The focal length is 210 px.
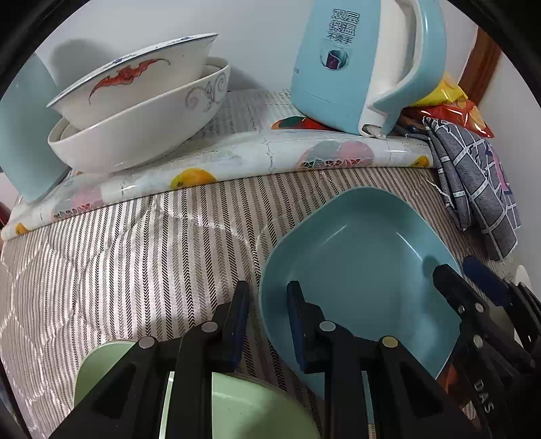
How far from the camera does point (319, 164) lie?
164 millimetres

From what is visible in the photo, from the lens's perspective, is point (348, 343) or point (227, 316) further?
point (227, 316)

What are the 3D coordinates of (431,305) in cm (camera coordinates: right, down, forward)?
(13.2, 5.6, 12.1)

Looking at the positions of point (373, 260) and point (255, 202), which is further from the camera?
point (255, 202)

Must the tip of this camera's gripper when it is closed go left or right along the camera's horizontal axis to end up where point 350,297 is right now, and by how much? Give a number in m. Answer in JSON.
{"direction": "right", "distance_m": 0.056}

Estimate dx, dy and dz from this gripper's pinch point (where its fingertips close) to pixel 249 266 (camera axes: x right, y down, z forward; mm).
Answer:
(-11, -14, 5)

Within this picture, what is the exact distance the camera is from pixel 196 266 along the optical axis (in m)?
0.13

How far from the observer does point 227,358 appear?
0.07 meters

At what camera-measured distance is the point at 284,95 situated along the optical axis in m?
0.25

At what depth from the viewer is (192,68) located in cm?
11.8

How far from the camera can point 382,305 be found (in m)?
0.12

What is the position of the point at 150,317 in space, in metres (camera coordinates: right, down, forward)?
(-0.077, 0.054, 0.114)

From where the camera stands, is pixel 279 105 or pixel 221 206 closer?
pixel 221 206

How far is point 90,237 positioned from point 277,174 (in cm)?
17.7

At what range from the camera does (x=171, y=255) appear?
134 mm

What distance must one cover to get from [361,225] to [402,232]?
0.04 metres

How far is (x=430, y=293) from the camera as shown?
0.12 m

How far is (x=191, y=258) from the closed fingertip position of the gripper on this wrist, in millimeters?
55

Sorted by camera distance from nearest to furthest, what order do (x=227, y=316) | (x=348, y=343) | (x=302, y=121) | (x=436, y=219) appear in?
(x=348, y=343)
(x=227, y=316)
(x=436, y=219)
(x=302, y=121)

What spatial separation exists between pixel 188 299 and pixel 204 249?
0.04 meters

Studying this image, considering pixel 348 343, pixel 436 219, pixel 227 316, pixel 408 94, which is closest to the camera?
pixel 348 343

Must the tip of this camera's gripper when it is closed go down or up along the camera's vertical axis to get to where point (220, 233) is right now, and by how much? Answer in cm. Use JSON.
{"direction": "up", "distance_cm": 3.6}

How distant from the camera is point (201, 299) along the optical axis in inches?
4.86

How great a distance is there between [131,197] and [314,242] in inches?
5.84

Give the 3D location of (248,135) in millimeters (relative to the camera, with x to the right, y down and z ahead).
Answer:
(-17, -90, 173)

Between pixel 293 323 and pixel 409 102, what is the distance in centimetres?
19.8

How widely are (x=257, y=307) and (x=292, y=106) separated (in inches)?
9.50
